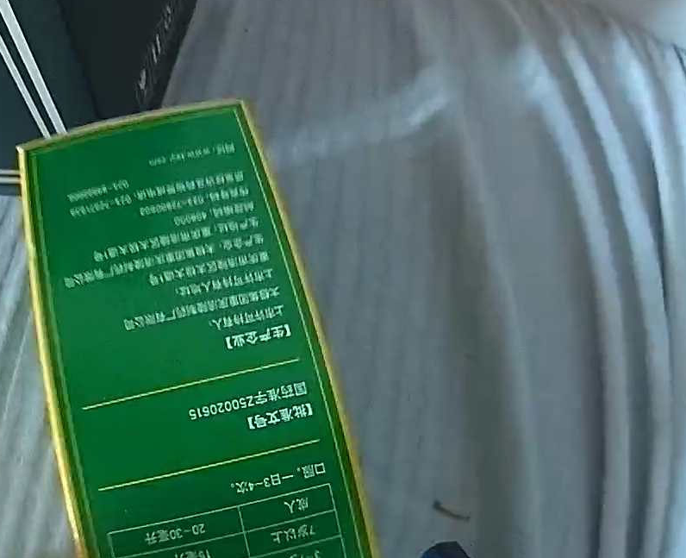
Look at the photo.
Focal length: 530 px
Question: how far past the spot at (78, 298) is the spot at (589, 523), depth-wise
In cm, please. A rough figure will do.
Answer: 5 cm

Question: Estimate depth: the spot at (125, 515). In cm, please. A rough figure will do.
Answer: 8 cm

Question: how far past the spot at (108, 245) is the spot at (589, 352), depth-wise
In cm, please. A rough figure will do.
Answer: 6 cm

Question: Taking depth into account, what's the distance between the spot at (589, 352) and the spot at (125, 515) (cm)? A rough figure will do.
Answer: 14 cm

